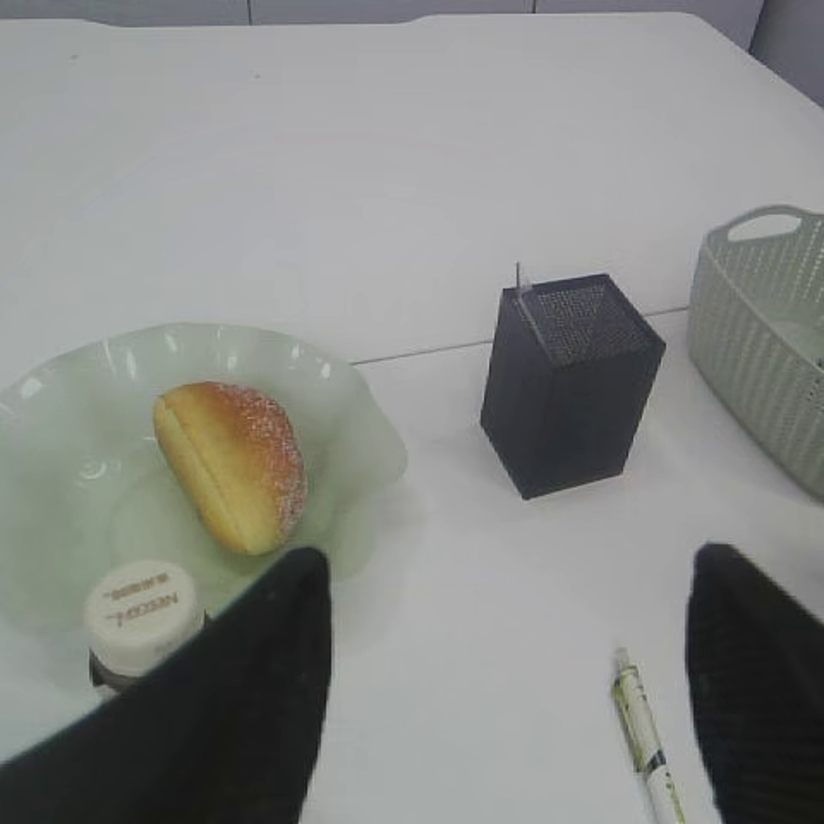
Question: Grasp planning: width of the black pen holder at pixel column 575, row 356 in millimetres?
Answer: 94 mm

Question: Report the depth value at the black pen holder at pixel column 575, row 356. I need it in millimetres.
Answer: 448 mm

